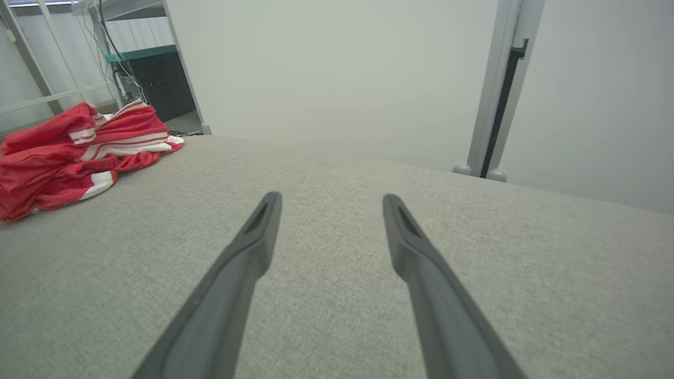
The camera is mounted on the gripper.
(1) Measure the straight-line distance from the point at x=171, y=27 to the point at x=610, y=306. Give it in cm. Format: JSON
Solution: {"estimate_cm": 117.6}
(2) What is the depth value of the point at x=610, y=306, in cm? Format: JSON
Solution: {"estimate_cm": 15.7}
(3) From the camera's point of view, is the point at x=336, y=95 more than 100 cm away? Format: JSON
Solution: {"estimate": false}
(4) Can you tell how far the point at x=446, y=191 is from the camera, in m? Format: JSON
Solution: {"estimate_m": 0.291}
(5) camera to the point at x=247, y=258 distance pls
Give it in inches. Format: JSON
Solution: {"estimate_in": 2.9}
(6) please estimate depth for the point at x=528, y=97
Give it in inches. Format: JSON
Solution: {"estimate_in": 18.2}
